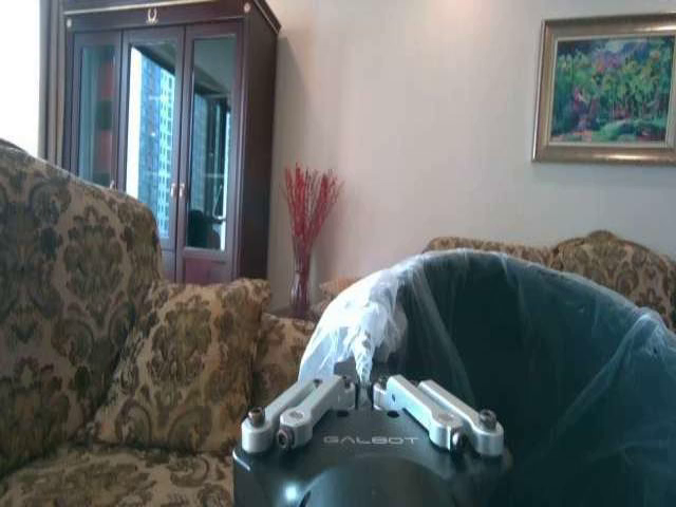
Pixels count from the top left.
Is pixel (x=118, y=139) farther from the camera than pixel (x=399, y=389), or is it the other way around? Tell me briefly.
Of pixel (x=118, y=139) and pixel (x=399, y=389), the more remote from the camera is pixel (x=118, y=139).
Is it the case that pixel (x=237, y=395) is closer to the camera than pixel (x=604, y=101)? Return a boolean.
True
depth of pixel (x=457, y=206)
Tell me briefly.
In camera coordinates, pixel (x=457, y=206) has a depth of 2.28 metres.
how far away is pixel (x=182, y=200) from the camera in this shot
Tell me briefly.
From the viewpoint of this photo, pixel (x=182, y=200) is 2.32 metres away.
